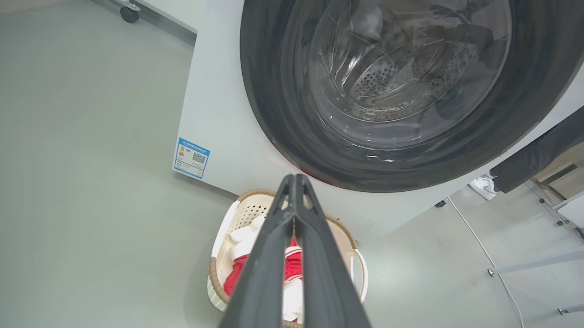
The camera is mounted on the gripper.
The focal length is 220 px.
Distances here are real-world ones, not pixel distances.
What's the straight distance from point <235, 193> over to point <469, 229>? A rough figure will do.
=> about 1.39m
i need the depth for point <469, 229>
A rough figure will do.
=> about 1.26m
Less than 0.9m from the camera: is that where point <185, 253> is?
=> yep
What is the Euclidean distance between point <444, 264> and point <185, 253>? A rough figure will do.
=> about 1.01m
